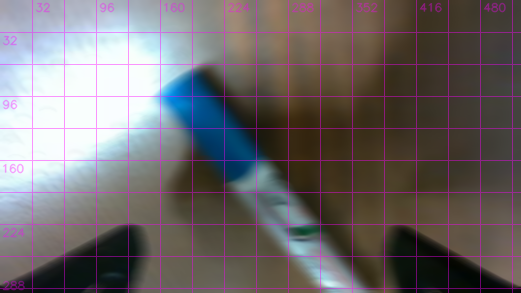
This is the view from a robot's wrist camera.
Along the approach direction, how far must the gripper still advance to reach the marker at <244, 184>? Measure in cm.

1.0 centimetres ahead.

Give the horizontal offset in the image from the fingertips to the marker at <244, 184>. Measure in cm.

0.5 centimetres left, roughly.

